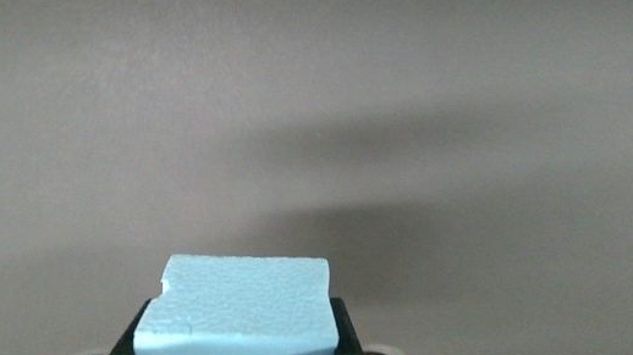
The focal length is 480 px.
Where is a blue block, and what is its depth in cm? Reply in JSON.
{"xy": [237, 338], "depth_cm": 11.9}
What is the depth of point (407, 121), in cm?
31.0
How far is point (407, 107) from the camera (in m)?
0.309
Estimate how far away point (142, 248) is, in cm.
32.2
